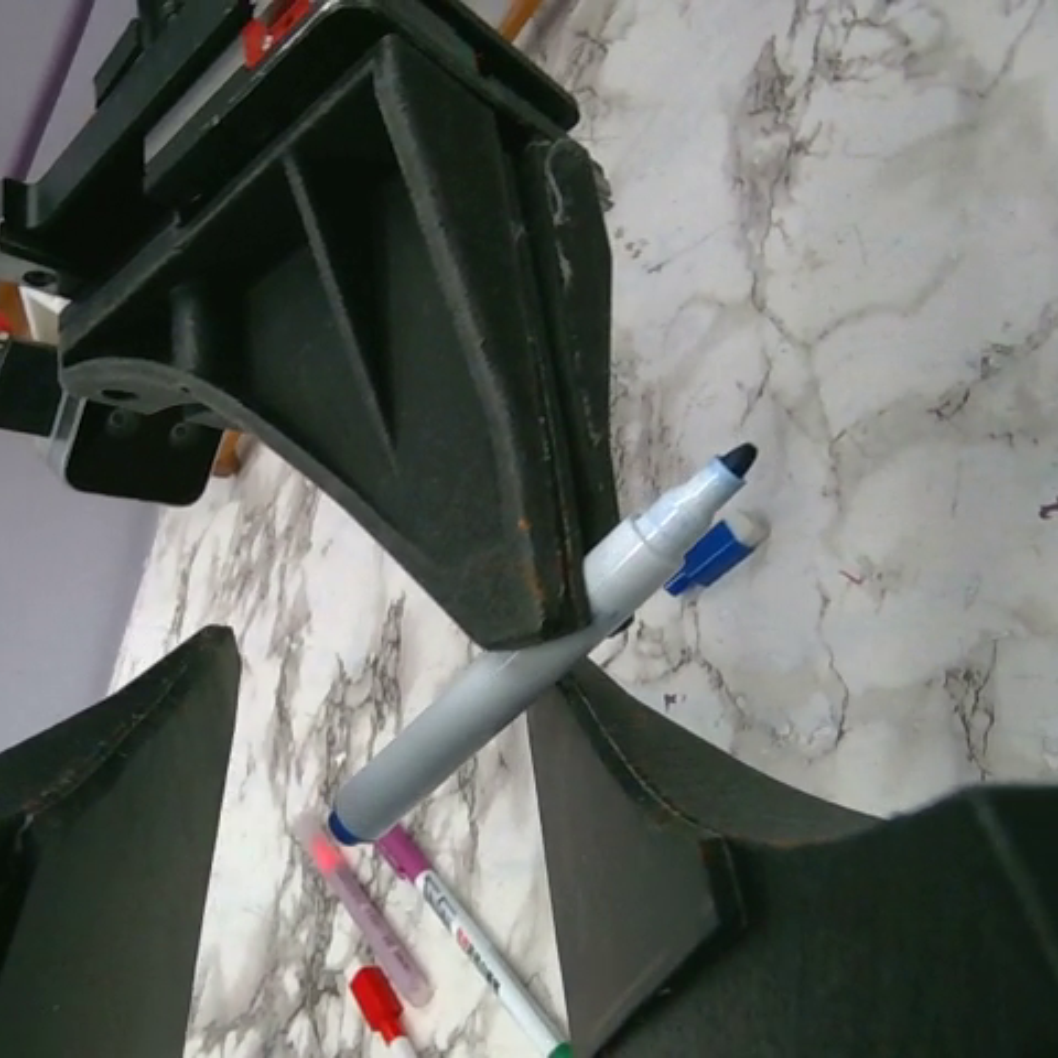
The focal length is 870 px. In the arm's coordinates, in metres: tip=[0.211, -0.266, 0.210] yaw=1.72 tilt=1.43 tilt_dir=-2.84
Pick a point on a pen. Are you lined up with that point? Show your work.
Pen: at (627, 567)
Going straight down, the gripper lands at: (855, 800)
Error right in the image ~ 0.056 m, ignoring height (the point only appears left of the landing spot because of the viewpoint)
Error up in the image ~ -0.008 m, ignoring height (the point only appears above the landing spot because of the viewpoint)
Image right, in the arm's axes = (cos(yaw), sin(yaw)) = (cos(1.72), sin(1.72)) = (-0.149, 0.989)
Image up, in the arm's axes = (-sin(yaw), cos(yaw)) = (-0.989, -0.149)
Move = error right * image right + error up * image up = 0.056 * (-0.149, 0.989) + (-0.008) * (-0.989, -0.149) = (0.000, 0.057) m
Target = tip + move = (0.211, -0.266) + (0.000, 0.057) = (0.211, -0.209) m
Distance to move = sqrt(0.000**2 + 0.057**2) = 0.057 m
Lined up (within 0.02 m)? 0.057 >= 0.02, so no
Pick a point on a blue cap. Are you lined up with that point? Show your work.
Blue cap: at (706, 567)
Going straight down, the gripper lands at: (855, 800)
Error right in the image ~ -0.029 m
Error up in the image ~ 0.086 m
Image right, in the arm's axes = (cos(yaw), sin(yaw)) = (cos(1.72), sin(1.72)) = (-0.149, 0.989)
Image up, in the arm's axes = (-sin(yaw), cos(yaw)) = (-0.989, -0.149)
Move = error right * image right + error up * image up = -0.029 * (-0.149, 0.989) + 0.086 * (-0.989, -0.149) = (-0.081, -0.041) m
Target = tip + move = (0.211, -0.266) + (-0.081, -0.041) = (0.130, -0.307) m
Distance to move = sqrt((-0.081)**2 + (-0.041)**2) = 0.091 m
Lined up (within 0.02 m)? 0.091 >= 0.02, so no
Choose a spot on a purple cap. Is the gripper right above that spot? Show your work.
Purple cap: at (417, 865)
Going straight down, the gripper lands at: (855, 800)
Error right in the image ~ -0.188 m
Error up in the image ~ -0.001 m
Image right, in the arm's axes = (cos(yaw), sin(yaw)) = (cos(1.72), sin(1.72)) = (-0.149, 0.989)
Image up, in the arm's axes = (-sin(yaw), cos(yaw)) = (-0.989, -0.149)
Move = error right * image right + error up * image up = -0.188 * (-0.149, 0.989) + (-0.001) * (-0.989, -0.149) = (0.029, -0.186) m
Target = tip + move = (0.211, -0.266) + (0.029, -0.186) = (0.240, -0.452) m
Distance to move = sqrt(0.029**2 + (-0.186)**2) = 0.188 m
Lined up (within 0.02 m)? 0.188 >= 0.02, so no
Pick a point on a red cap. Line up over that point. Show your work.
Red cap: at (378, 1001)
Going straight down, the gripper lands at: (855, 800)
Error right in the image ~ -0.215 m
Error up in the image ~ -0.055 m
Image right, in the arm's axes = (cos(yaw), sin(yaw)) = (cos(1.72), sin(1.72)) = (-0.149, 0.989)
Image up, in the arm's axes = (-sin(yaw), cos(yaw)) = (-0.989, -0.149)
Move = error right * image right + error up * image up = -0.215 * (-0.149, 0.989) + (-0.055) * (-0.989, -0.149) = (0.086, -0.204) m
Target = tip + move = (0.211, -0.266) + (0.086, -0.204) = (0.297, -0.470) m
Distance to move = sqrt(0.086**2 + (-0.204)**2) = 0.221 m
Lined up before the move (within 0.02 m)? 0.221 >= 0.02, so no
